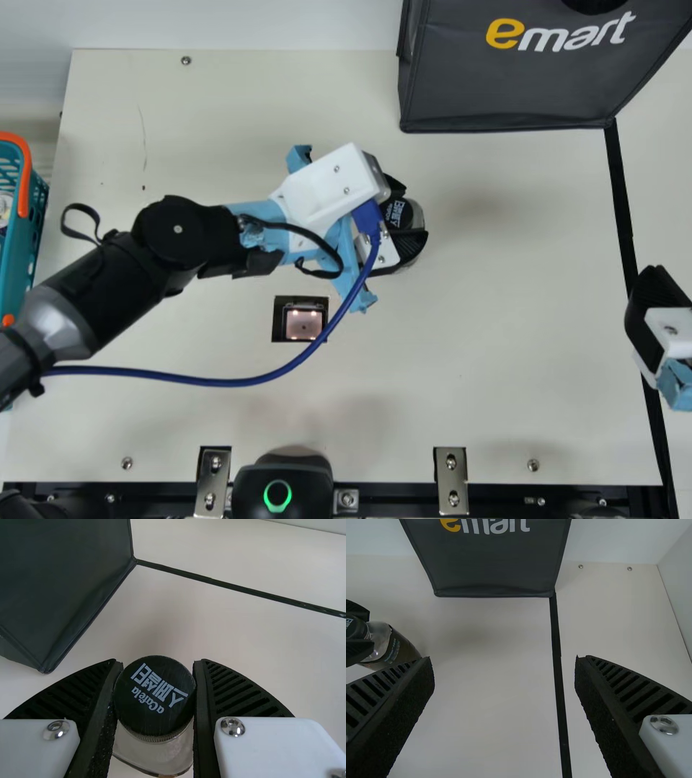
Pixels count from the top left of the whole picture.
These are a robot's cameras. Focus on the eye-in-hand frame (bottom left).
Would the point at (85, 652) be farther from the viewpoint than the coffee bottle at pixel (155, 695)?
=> Yes.
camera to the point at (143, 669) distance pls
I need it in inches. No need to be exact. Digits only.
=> 4
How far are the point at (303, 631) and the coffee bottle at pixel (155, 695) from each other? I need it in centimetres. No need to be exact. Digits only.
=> 34
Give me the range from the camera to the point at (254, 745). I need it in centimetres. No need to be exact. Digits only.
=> 6
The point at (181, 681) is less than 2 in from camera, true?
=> No.
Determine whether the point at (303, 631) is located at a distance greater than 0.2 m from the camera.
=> Yes.
